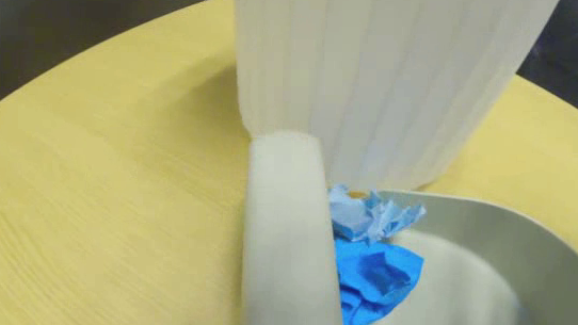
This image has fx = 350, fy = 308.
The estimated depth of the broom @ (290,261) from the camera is 11.8 centimeters.
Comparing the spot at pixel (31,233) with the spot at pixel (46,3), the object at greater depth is the spot at pixel (46,3).
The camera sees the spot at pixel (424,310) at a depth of 17.6 centimeters.
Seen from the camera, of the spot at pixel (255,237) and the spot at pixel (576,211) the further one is the spot at pixel (576,211).
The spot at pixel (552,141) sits 32.9 centimeters from the camera.
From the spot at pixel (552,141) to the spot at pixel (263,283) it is 40.7 centimeters.
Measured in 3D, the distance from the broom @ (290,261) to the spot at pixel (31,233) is 20.5 centimeters.
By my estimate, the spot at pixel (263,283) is 11.4 centimeters from the camera.
